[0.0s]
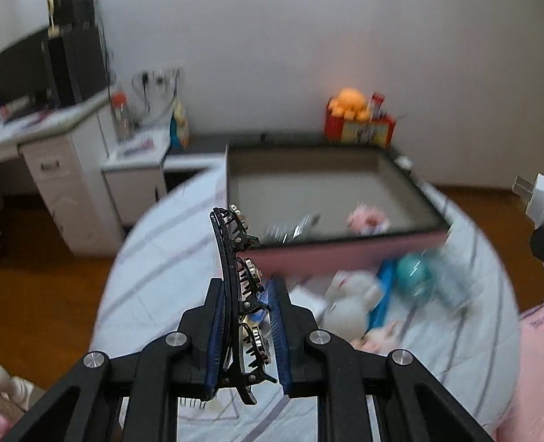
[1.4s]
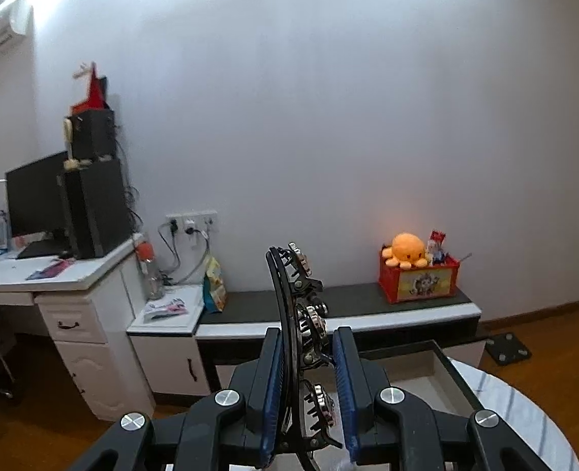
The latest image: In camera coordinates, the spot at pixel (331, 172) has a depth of 1324mm.
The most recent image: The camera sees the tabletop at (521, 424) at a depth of 291mm.
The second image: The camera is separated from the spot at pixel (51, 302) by 887mm.
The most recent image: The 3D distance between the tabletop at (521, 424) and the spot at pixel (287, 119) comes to 1274mm.
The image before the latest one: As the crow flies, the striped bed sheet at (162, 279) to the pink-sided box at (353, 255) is 215mm.
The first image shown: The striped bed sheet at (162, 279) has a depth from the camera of 287mm.
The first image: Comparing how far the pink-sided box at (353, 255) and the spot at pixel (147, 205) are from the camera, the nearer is the pink-sided box at (353, 255).
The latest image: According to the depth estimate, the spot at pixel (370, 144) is 1290mm from the camera.
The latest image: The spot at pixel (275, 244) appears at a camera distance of 1410mm.
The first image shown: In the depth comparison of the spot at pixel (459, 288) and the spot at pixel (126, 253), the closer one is the spot at pixel (459, 288).
